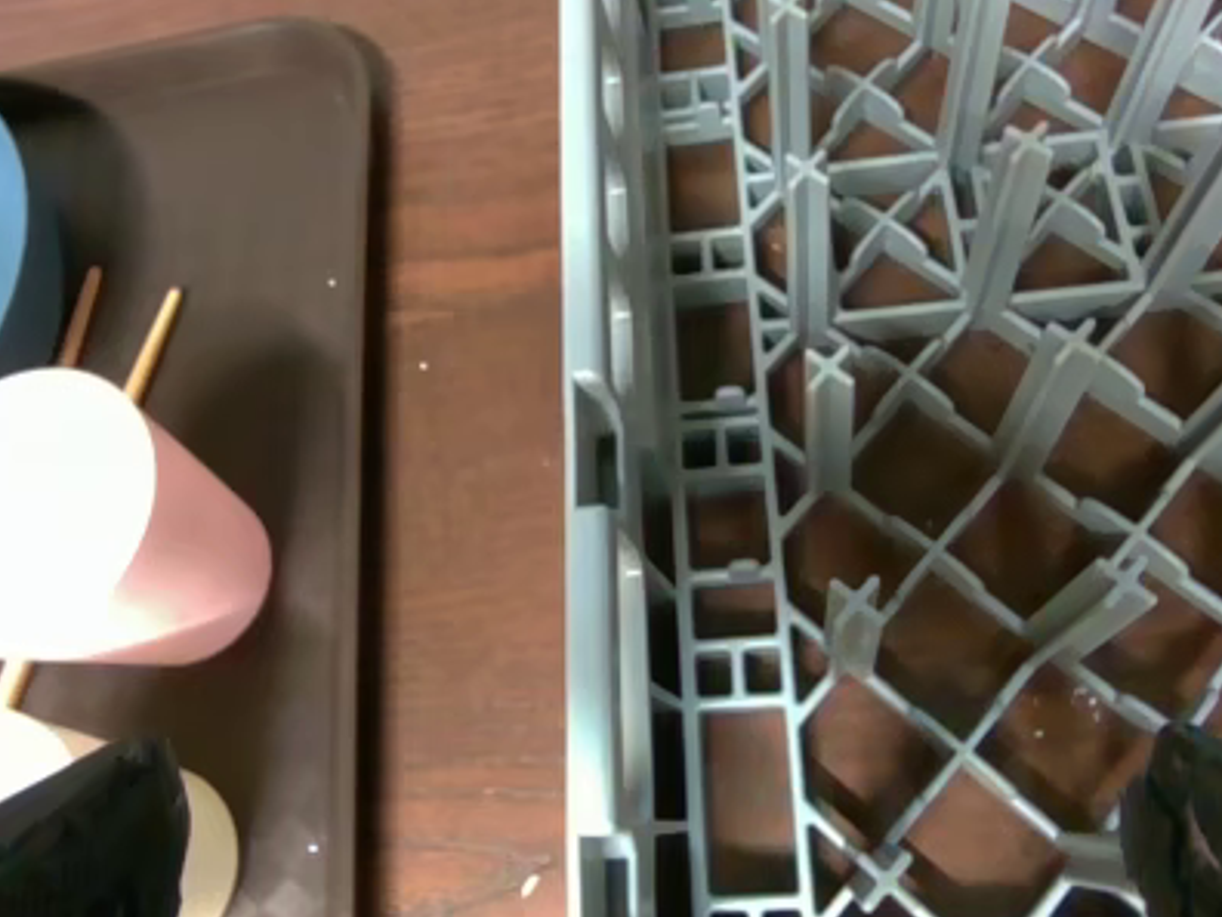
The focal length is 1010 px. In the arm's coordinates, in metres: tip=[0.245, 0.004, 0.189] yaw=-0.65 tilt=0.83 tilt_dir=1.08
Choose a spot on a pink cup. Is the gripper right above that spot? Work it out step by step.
Pink cup: at (72, 548)
Spot straight below the gripper: (770, 846)
Error right in the picture ≈ -0.164 m
Error up in the picture ≈ 0.067 m
Picture right, in the arm's axes = (cos(yaw), sin(yaw)) = (cos(-0.65), sin(-0.65)) = (0.796, -0.605)
Picture up, in the arm's axes = (-sin(yaw), cos(yaw)) = (0.605, 0.796)
Move = error right × picture right + error up × picture up = -0.164 × (0.796, -0.605) + 0.067 × (0.605, 0.796) = (-0.090, 0.153) m
New position = tip + move = (0.245, 0.004) + (-0.090, 0.153) = (0.155, 0.157) m
Length of the move = √((-0.090)² + 0.153²) = 0.178 m
Lined up (within 0.02 m)? 0.178 ≥ 0.02, so no
